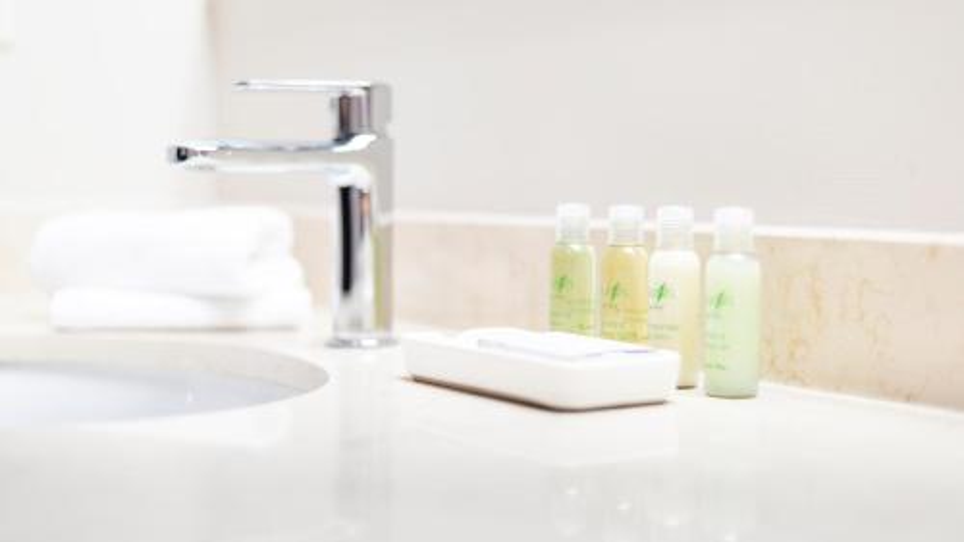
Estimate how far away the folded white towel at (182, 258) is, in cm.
150.7
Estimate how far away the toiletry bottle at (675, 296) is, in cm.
123.2
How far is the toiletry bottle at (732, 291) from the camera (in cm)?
120.2
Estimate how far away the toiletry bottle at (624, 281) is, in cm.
125.3
